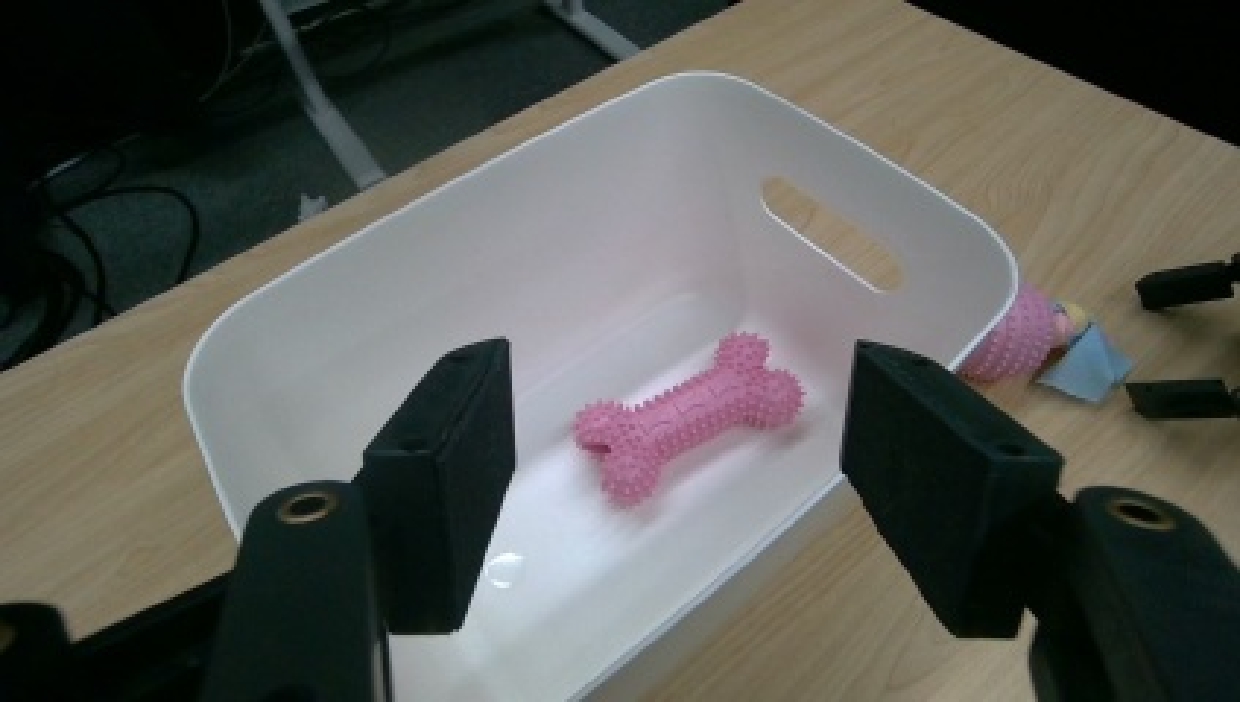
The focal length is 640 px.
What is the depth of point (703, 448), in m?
0.344
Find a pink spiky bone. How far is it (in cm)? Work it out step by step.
Position in the image: (741, 393)
Edges: (602, 459), (773, 368)
Size in pixels = sqrt((773 - 602)^2 + (459 - 368)^2) = 194 px
Real size ≈ 10.1 cm
Distance = focal length * real size / size in pixels = 640 * 10.1 / 194 = 33.3 cm
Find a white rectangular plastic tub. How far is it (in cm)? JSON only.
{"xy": [603, 250], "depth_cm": 34.2}
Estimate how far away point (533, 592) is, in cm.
30.7
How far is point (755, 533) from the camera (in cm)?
31.9
